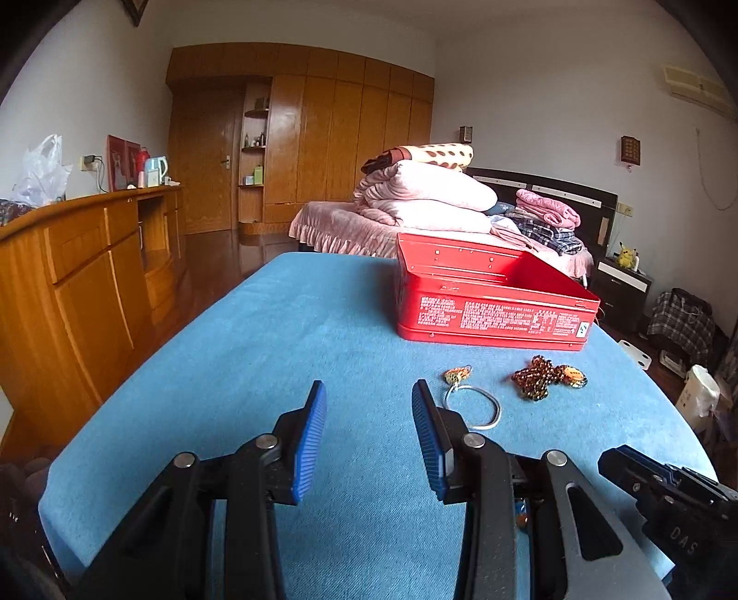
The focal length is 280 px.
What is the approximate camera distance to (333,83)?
265.3 centimetres

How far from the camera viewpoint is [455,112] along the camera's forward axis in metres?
3.00

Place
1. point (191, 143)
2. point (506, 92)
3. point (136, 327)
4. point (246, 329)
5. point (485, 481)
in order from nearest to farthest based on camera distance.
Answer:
point (485, 481) → point (246, 329) → point (136, 327) → point (506, 92) → point (191, 143)

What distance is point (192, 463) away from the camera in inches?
2.38

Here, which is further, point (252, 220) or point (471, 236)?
point (252, 220)

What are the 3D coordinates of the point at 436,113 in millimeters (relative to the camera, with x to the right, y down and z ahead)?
(977, -2940, 3296)

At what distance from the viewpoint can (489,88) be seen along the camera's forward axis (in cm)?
240.1

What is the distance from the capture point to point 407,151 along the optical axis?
1.13 meters

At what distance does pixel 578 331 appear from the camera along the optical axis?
0.27 m

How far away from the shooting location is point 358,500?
12.8cm

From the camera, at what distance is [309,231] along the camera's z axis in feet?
6.62

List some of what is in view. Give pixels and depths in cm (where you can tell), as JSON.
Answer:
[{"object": "wooden sideboard", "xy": [78, 276]}, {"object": "gold charm", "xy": [457, 375], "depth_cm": 22.3}, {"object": "blue table", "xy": [286, 350], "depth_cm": 25.0}, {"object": "red tin box", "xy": [493, 295], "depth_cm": 25.7}, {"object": "orange pendant", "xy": [546, 376], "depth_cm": 21.7}]

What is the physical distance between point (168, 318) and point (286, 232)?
2246 mm

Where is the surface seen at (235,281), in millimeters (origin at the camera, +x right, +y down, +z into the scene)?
(-953, -238, 1857)

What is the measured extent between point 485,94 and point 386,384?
12.662 ft

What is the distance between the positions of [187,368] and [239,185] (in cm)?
357.7

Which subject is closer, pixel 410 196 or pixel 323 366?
pixel 323 366

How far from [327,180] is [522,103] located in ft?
8.41
